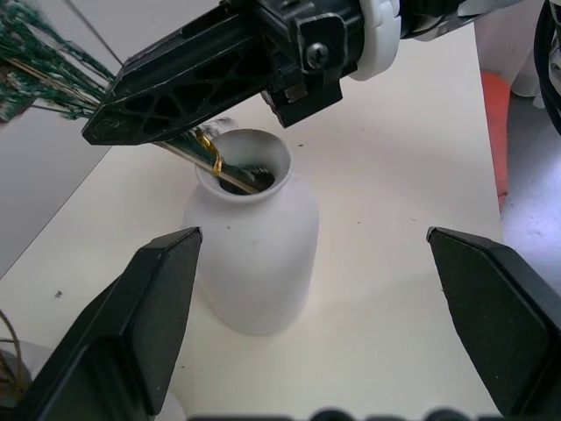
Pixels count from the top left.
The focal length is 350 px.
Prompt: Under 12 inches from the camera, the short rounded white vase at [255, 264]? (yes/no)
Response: Yes

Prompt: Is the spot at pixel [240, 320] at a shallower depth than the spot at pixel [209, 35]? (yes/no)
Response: No

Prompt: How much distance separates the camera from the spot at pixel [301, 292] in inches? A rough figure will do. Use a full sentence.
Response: The spot at pixel [301, 292] lies at roughly 9 inches from the camera.

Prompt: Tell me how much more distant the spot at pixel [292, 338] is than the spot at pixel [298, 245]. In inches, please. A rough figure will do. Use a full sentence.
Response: Relative to the camera, the spot at pixel [292, 338] is deeper than the spot at pixel [298, 245] by 3 inches.

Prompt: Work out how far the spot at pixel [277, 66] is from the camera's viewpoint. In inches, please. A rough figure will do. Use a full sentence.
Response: Along the camera's viewing axis, the spot at pixel [277, 66] is 4 inches out.

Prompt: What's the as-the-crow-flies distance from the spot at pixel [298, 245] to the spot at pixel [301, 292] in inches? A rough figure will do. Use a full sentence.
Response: The actual distance between the spot at pixel [298, 245] and the spot at pixel [301, 292] is close to 2 inches.

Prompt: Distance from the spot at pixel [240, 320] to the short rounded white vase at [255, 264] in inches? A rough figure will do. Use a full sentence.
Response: The direct distance between the short rounded white vase at [255, 264] and the spot at pixel [240, 320] works out to 3 inches.

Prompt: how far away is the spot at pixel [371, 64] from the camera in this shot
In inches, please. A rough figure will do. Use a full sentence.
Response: The camera sees the spot at pixel [371, 64] at a depth of 5 inches.

